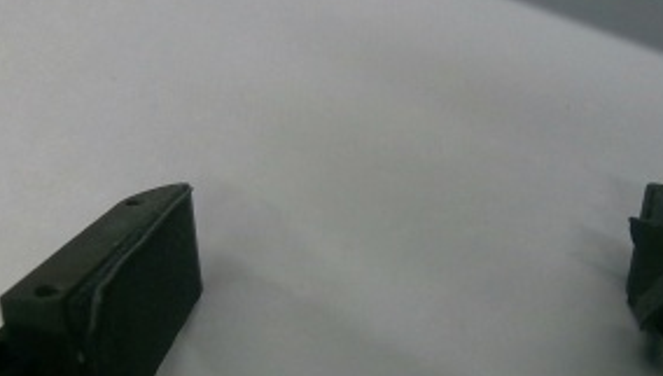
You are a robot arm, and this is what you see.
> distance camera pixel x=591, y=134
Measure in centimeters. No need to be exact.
Roughly 11 centimeters.
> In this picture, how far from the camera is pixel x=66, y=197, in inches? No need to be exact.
The camera is 5 inches from pixel x=66, y=197.
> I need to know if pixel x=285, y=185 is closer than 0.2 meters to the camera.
Yes.
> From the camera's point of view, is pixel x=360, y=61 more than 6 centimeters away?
Yes.
